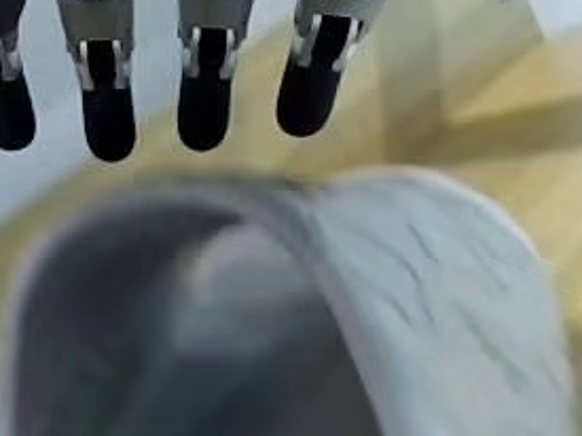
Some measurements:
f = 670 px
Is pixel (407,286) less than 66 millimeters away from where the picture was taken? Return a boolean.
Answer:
False
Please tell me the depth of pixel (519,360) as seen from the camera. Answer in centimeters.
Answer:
Approx. 15.6 centimeters.
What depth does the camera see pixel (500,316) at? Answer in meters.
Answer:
Approx. 0.160 meters.
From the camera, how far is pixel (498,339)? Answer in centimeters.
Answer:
Approx. 15.4 centimeters.
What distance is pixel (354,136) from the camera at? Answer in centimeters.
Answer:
Approx. 41.4 centimeters.
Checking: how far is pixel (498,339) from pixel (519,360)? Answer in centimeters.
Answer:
Approx. 0.7 centimeters.
